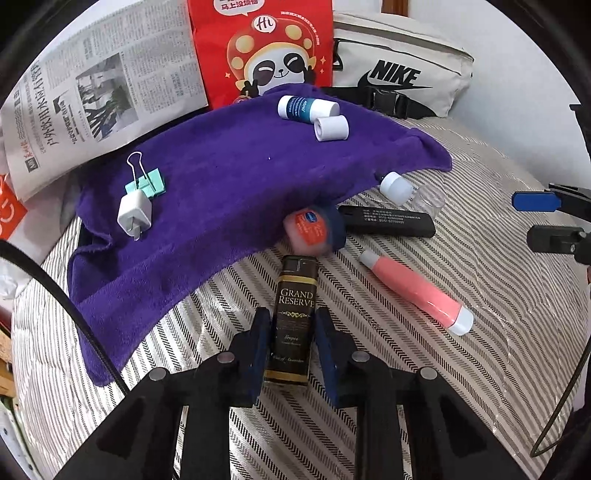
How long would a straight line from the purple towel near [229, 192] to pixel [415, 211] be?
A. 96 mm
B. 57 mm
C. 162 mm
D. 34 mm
C
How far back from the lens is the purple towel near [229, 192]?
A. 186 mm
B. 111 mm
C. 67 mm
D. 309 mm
A
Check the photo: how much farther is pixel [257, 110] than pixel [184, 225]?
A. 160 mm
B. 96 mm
B
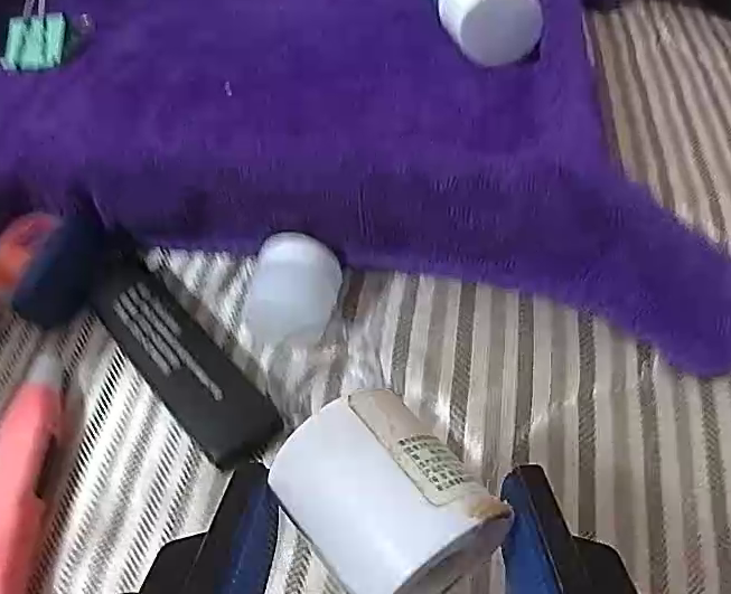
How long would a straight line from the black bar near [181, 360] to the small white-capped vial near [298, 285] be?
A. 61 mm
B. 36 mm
B
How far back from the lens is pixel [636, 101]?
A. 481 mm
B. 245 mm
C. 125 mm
B
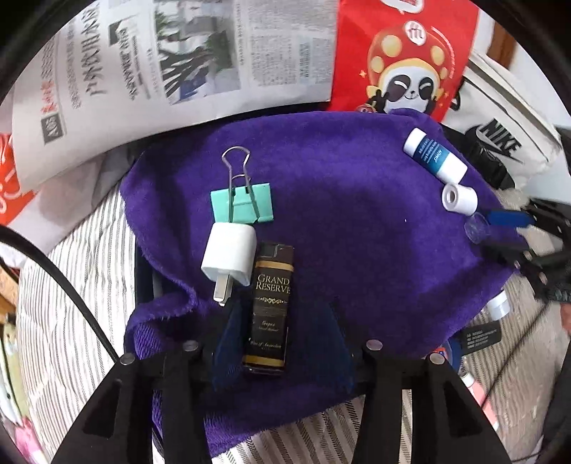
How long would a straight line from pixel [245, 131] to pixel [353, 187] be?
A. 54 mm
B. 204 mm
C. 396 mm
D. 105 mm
D
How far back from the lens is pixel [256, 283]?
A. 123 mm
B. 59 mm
A
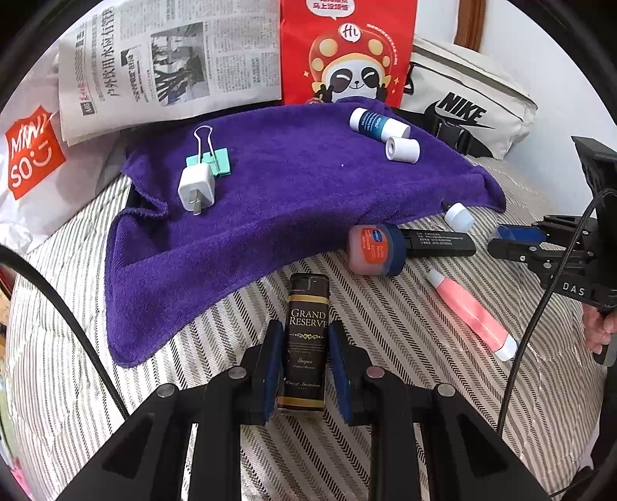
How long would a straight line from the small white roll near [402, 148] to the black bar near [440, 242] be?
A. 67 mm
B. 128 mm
B
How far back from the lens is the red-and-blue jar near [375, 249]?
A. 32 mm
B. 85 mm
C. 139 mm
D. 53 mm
C
